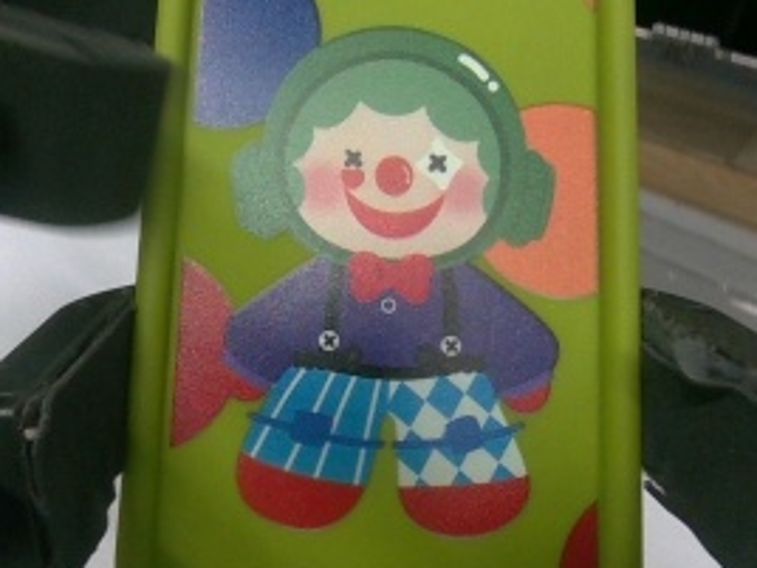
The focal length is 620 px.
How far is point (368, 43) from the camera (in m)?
0.088
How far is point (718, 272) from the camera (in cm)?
32.2
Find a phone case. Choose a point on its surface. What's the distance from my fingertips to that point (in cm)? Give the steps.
Where the fingertips would meet: pixel (363, 337), depth ≈ 11.2 cm
Phone case: pixel (385, 467), depth ≈ 8.2 cm
Forward = object depth − fingertip depth = 8.2 − 11.2 = -3.0 cm
Right of the fingertips ≈ 0.1 cm
Down from the fingertips ≈ 1.5 cm
Distance = √(forward² + right² + down²) = √((-3.0)² + 0.1² + 1.5²) = 3.4 cm
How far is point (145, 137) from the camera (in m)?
0.074
